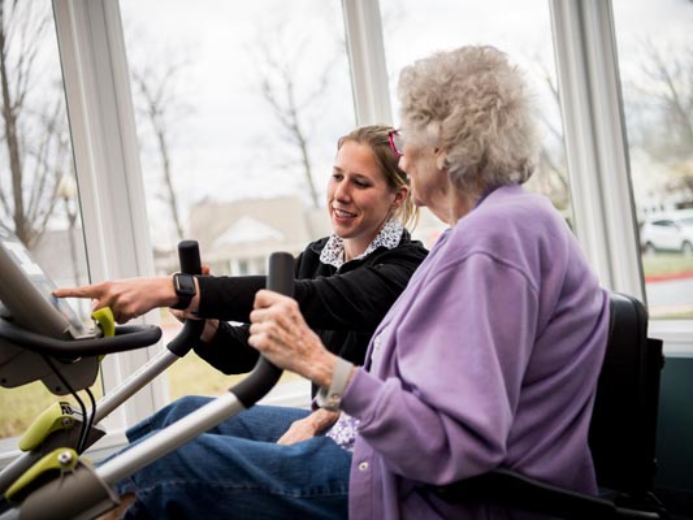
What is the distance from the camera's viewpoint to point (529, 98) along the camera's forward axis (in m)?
1.35

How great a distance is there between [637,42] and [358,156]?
5.29ft

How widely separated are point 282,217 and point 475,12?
51.8 inches

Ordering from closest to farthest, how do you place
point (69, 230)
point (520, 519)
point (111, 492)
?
1. point (111, 492)
2. point (520, 519)
3. point (69, 230)

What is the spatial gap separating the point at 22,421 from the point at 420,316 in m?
1.72

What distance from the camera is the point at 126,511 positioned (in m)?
1.25

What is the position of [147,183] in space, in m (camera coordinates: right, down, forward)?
(-0.75, -0.29, 2.52)

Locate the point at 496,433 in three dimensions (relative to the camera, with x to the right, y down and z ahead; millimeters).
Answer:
(245, 284, 1101)

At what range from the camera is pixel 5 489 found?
1347mm

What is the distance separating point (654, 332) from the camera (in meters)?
2.74

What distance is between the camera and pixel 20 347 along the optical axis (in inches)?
50.0

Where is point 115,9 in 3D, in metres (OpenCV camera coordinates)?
(-0.84, -0.91, 2.42)

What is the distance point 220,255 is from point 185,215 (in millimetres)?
207

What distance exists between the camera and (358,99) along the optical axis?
2.83m

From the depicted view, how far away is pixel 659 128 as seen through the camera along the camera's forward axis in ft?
9.20

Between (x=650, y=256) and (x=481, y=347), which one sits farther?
(x=650, y=256)

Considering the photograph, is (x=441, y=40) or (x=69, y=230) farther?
(x=441, y=40)

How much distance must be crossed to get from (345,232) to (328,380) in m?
0.88

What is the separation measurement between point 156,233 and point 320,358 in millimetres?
1561

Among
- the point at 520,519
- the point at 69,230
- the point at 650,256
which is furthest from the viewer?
the point at 650,256

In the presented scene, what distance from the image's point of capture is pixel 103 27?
7.88 ft

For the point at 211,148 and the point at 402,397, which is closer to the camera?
the point at 402,397

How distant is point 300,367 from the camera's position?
112 cm
